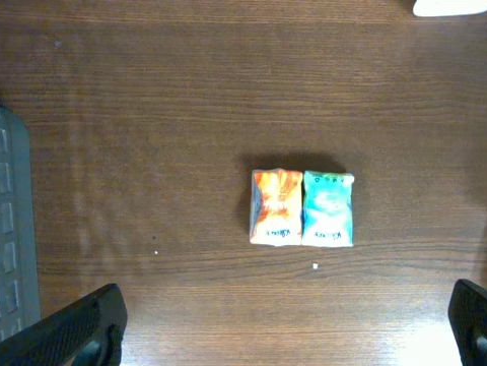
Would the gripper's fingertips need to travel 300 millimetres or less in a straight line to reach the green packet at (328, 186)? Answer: Yes
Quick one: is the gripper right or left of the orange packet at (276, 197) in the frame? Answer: right
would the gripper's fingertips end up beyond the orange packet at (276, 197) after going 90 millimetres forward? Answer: No
